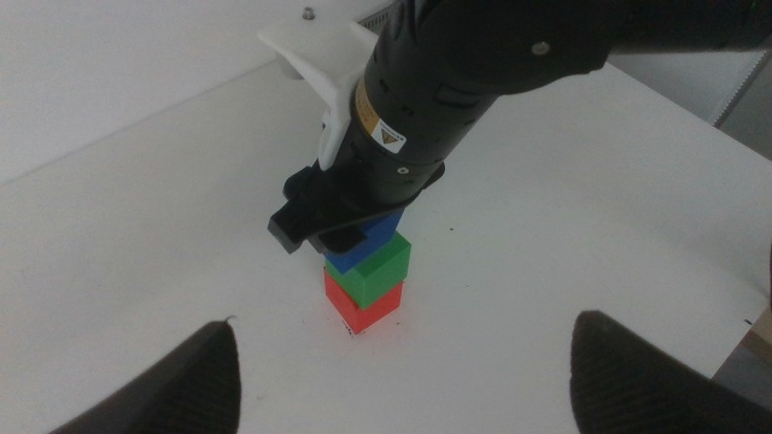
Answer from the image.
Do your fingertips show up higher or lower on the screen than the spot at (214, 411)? Higher
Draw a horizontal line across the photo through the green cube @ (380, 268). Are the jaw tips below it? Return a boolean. True
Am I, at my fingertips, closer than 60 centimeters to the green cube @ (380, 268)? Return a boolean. True
